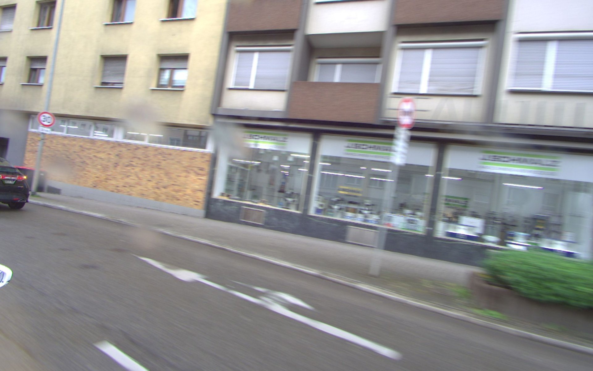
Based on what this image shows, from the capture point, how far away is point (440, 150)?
899 cm

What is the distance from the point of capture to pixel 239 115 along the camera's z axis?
1078cm

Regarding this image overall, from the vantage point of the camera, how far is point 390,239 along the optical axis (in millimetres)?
9321

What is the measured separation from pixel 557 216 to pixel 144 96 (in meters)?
18.2

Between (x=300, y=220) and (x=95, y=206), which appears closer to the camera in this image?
(x=300, y=220)

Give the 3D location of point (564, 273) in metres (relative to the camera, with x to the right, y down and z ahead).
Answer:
(3.71, 1.07, 4.24)

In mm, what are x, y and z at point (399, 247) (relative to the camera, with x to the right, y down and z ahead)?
(3083, 1556, 9225)

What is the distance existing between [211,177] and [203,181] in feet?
1.45

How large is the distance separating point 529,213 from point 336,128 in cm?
1046

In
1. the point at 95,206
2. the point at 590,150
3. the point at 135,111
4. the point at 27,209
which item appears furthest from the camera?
the point at 135,111

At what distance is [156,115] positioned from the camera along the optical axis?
12205 mm

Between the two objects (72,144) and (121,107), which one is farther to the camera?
(72,144)

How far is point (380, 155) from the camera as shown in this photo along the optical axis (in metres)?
9.62

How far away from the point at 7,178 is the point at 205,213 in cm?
561

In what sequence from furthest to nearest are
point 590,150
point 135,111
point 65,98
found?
point 65,98 → point 135,111 → point 590,150

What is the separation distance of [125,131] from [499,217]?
53.0 ft

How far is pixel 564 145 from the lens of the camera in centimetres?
773

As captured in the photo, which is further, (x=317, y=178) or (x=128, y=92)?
(x=128, y=92)

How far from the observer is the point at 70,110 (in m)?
13.9

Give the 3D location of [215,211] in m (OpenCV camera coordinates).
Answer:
(-3.09, 0.64, 11.47)

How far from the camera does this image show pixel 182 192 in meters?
12.1

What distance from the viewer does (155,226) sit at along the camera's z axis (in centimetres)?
893

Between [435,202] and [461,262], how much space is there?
69.0 inches
